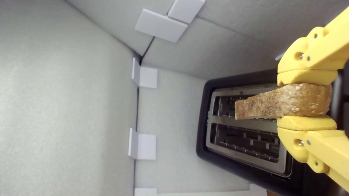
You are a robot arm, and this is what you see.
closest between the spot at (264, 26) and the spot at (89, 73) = spot at (89, 73)
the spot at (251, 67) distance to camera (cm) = 73.4
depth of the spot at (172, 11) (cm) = 52.0
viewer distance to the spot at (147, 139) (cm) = 59.6
